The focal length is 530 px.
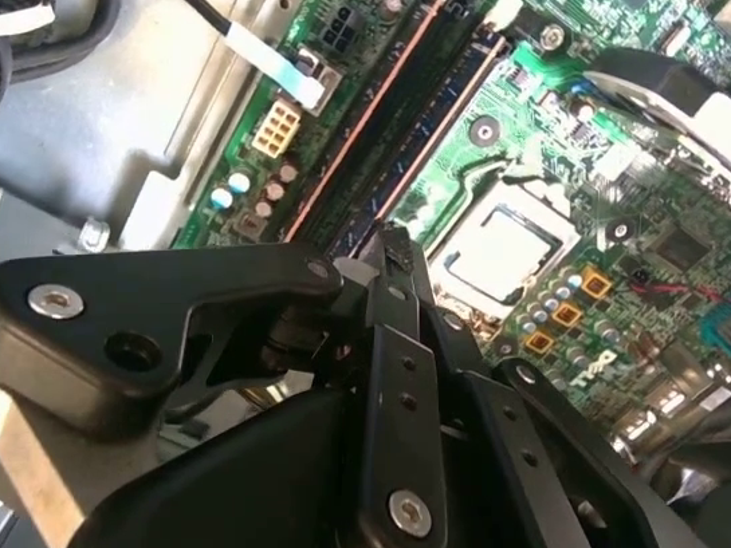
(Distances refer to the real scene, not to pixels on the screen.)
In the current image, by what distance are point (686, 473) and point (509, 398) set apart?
16.2cm

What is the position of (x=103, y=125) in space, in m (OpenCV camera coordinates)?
(-0.107, -0.061, 0.218)

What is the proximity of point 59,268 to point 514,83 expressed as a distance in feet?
0.554

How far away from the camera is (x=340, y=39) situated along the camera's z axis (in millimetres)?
176

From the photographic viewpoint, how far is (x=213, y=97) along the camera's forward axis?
0.208m

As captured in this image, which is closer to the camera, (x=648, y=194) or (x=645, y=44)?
(x=645, y=44)

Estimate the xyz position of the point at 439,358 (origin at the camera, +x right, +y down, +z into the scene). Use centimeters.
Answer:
(1.6, 1.8, 11.1)

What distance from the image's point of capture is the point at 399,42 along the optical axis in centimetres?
17.6

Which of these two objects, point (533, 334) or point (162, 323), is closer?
point (162, 323)

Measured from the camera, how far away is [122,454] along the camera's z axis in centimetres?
6.6

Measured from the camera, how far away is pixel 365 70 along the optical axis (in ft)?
0.625

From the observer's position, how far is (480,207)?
214 millimetres

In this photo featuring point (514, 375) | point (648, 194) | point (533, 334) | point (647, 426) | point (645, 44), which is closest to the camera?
point (514, 375)

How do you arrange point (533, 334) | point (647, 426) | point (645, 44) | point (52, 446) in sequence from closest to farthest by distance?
point (52, 446) < point (645, 44) < point (533, 334) < point (647, 426)

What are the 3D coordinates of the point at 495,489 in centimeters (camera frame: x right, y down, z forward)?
(1.9, 3.2, 7.7)

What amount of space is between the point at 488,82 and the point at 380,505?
0.170 metres

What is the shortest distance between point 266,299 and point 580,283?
0.176 metres

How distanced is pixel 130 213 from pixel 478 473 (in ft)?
0.629

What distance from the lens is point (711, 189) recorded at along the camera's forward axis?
0.550ft

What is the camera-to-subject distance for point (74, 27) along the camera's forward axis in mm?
197

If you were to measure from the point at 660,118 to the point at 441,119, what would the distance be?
6.3 centimetres

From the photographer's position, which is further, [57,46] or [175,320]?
[57,46]

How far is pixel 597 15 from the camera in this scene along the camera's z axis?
18.3 centimetres
